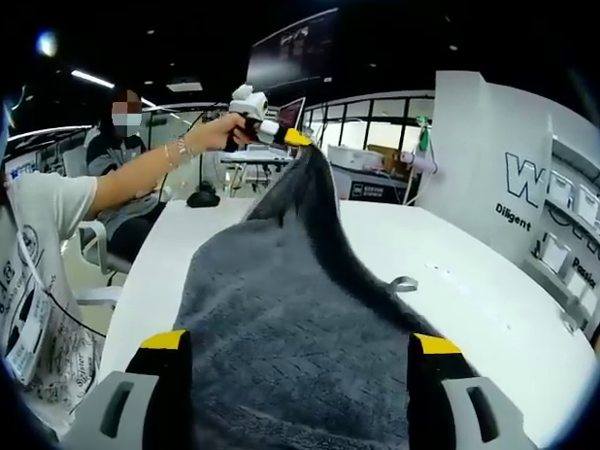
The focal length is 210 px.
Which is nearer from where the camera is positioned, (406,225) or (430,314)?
(430,314)

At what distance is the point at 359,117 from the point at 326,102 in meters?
1.538

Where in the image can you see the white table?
[493, 309]

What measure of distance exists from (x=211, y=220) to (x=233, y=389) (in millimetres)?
391

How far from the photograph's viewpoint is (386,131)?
11.489 ft

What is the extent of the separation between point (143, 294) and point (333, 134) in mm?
5553

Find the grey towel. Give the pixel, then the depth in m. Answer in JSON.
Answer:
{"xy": [280, 328], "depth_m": 0.200}

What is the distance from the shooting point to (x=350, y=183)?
2.142 metres

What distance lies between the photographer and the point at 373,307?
0.785ft

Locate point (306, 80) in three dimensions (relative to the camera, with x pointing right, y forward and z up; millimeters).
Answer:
(22, 593, 514)

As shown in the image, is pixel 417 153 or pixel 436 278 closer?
pixel 436 278

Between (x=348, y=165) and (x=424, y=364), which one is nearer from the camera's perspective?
(x=424, y=364)

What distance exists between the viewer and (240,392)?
0.123m

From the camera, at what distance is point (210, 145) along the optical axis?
0.357 metres

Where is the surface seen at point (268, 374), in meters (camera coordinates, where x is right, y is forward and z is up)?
(-0.029, 0.147, -0.134)

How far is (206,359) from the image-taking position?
14.5cm

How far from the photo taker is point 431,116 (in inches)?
100.94

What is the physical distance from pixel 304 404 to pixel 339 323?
0.109 m

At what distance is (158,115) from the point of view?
460.4cm
